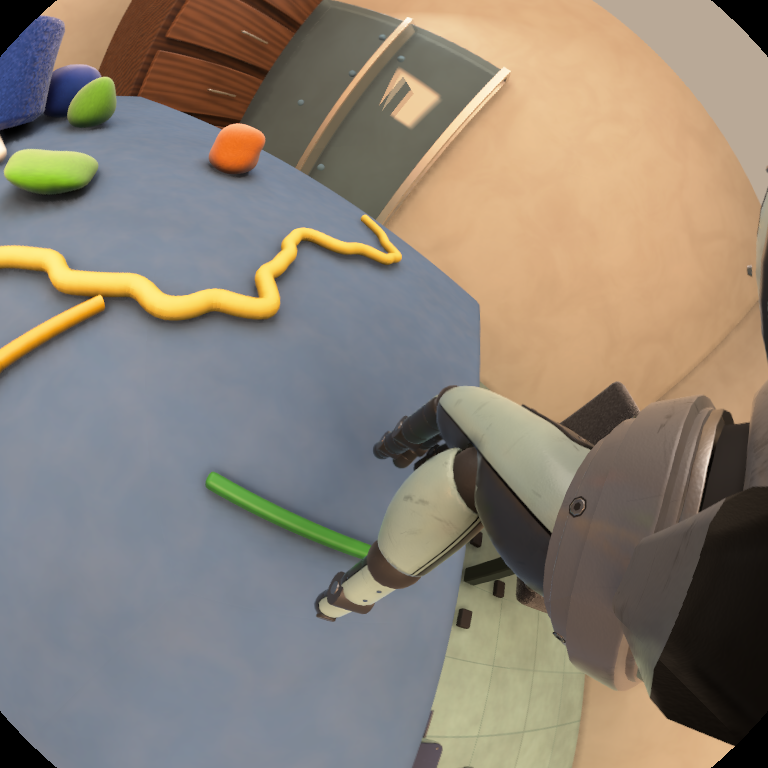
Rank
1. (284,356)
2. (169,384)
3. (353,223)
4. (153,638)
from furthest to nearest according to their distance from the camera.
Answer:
(353,223)
(284,356)
(169,384)
(153,638)

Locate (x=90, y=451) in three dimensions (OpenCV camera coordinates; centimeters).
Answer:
(-19.8, 4.6, 13.3)

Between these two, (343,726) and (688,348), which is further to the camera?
(688,348)

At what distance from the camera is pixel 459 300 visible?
0.806 meters

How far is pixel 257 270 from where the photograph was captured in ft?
1.101

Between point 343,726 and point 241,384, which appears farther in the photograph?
point 241,384

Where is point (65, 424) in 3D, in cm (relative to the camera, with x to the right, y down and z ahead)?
(-22.3, 2.8, 12.7)

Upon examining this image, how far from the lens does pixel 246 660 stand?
117 millimetres

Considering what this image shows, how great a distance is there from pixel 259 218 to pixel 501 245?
1727 millimetres

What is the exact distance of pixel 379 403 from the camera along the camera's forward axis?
1.123 ft

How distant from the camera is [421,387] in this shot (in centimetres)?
41.4

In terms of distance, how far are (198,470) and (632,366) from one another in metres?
2.666

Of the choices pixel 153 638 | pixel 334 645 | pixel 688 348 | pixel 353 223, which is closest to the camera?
pixel 153 638

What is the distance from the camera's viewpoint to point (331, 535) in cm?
19.9

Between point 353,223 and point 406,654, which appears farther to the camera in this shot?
point 353,223

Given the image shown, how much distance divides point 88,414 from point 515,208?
6.902 ft

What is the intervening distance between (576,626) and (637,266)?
7.824 ft

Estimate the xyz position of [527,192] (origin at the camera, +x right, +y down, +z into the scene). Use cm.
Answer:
(89.9, -120.0, 149.5)

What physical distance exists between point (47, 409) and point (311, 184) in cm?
91.5

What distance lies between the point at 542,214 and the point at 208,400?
6.764 feet

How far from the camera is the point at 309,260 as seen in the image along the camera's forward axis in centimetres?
45.8

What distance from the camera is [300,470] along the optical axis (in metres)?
0.234

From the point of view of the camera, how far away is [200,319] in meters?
0.260
